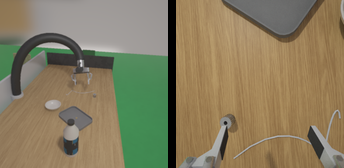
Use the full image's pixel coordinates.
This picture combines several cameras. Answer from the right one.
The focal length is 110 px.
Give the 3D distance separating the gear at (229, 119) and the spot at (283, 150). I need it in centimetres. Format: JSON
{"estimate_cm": 13.0}
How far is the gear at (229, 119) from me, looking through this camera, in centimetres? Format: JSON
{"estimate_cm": 22.8}
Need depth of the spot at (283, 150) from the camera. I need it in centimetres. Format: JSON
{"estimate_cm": 23.6}
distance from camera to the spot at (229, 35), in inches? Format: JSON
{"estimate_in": 9.7}
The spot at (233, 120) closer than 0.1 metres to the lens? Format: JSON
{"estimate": false}
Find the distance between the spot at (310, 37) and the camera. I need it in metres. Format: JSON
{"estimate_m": 0.223}
